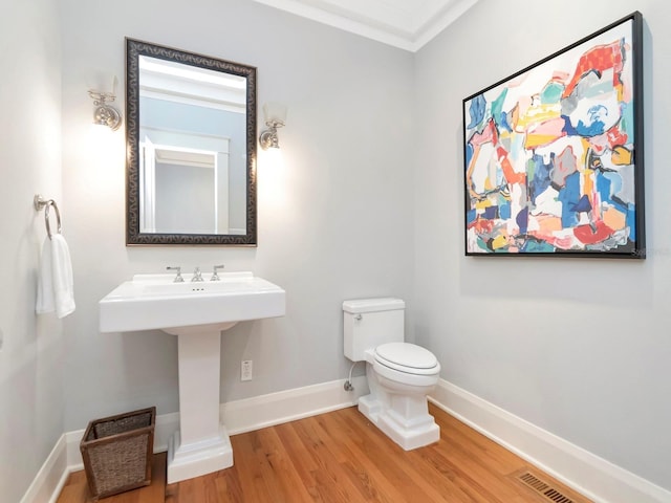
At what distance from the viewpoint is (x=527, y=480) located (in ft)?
5.04

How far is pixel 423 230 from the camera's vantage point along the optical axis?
2.43 meters

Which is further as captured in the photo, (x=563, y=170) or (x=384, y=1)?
(x=384, y=1)

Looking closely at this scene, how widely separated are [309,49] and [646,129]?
181 centimetres

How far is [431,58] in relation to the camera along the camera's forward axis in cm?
234

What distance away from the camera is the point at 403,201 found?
2.46 metres

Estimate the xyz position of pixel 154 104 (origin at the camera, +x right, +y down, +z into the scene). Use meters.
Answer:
(-0.96, -0.79, 1.76)

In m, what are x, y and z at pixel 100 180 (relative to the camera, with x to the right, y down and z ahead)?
(-1.19, -0.36, 1.67)

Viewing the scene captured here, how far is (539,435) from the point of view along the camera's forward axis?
163cm

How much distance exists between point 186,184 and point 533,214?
6.00 ft

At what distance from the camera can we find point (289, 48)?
2066 millimetres

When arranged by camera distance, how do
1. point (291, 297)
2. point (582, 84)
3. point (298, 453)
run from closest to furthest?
point (582, 84) → point (298, 453) → point (291, 297)

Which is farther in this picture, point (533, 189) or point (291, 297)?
point (291, 297)

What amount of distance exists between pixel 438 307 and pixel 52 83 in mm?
2438

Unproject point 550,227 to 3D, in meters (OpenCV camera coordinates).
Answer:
(1.02, -0.11, 1.57)

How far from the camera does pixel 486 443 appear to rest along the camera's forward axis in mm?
1826

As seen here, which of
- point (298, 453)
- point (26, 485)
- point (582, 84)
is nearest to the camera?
point (26, 485)

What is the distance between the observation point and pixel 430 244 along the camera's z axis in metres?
2.36

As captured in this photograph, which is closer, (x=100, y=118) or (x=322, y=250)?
(x=100, y=118)

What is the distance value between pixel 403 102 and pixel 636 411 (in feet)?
7.21

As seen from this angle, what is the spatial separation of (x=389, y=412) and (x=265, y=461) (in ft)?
2.42

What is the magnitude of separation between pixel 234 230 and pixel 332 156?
0.81m

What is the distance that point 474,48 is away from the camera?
6.56 ft
